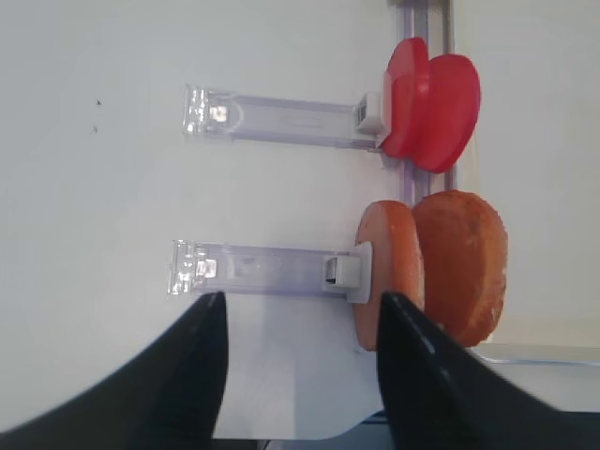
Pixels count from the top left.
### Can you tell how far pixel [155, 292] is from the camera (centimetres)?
31.2cm

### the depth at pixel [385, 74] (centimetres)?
31.5cm

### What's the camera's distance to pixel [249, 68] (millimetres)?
353mm

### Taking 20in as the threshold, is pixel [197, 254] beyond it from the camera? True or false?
false

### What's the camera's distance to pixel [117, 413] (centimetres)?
6.6cm

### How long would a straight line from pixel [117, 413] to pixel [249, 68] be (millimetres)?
317mm

